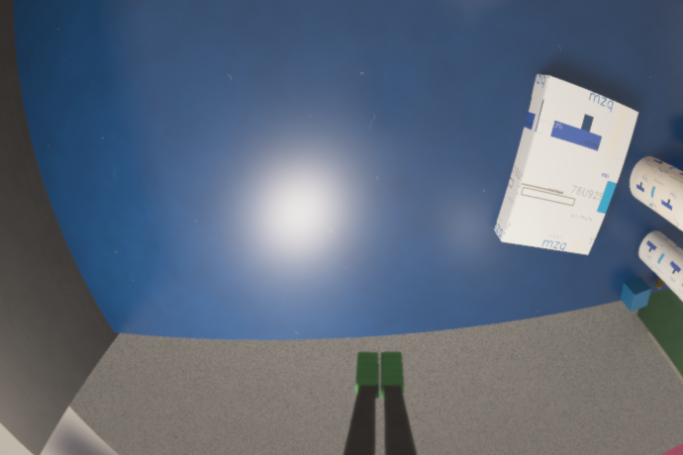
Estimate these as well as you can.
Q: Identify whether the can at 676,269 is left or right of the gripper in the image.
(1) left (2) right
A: 2
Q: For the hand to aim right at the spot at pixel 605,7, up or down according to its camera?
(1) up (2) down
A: 1
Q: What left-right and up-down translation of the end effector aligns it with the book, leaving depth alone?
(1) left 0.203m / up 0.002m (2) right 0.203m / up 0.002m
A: 2
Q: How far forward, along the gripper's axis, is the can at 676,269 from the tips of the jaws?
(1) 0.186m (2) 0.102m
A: 1
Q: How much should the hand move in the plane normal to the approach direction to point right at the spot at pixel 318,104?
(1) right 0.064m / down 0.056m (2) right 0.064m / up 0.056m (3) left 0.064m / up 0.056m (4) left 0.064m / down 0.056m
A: 3
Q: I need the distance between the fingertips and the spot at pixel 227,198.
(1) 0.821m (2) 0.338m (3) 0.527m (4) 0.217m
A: 2
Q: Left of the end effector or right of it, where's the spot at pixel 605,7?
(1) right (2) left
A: 1
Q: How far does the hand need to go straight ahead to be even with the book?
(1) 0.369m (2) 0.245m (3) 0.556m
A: 2
